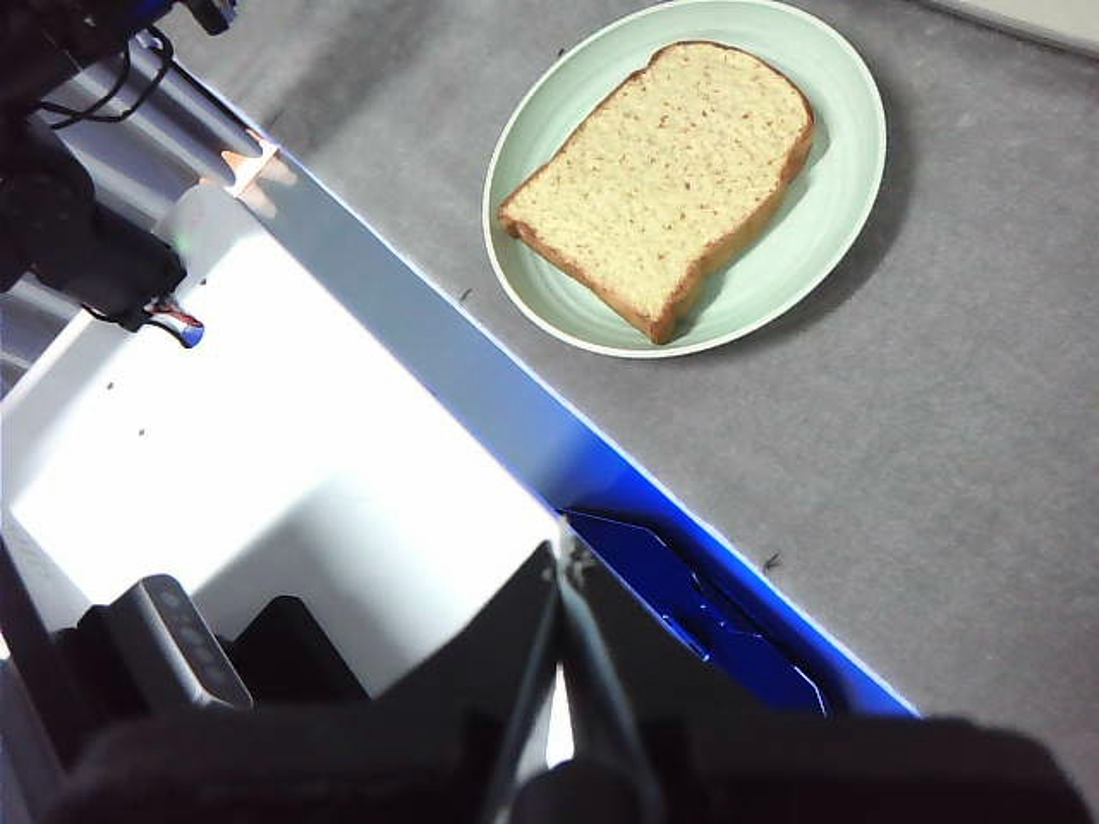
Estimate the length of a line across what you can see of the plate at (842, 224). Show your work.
True size ≈ 19.9 cm
Edge pixels: (495, 270), (874, 81)
Size in pixels = sqrt((874 - 495)^2 + (270 - 81)^2) = 424 px
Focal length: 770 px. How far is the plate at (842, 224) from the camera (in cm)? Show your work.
Distance = focal length * true size / size in pixels = 770 * 19.9 / 424 = 36.1 cm
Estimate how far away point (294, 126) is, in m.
0.524
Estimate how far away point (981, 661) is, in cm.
29.5
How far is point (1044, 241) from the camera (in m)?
0.329
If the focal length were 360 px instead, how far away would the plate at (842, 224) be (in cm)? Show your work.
Distance = focal length * true size / size in pixels = 360 * 19.9 / 424 = 16.9 cm
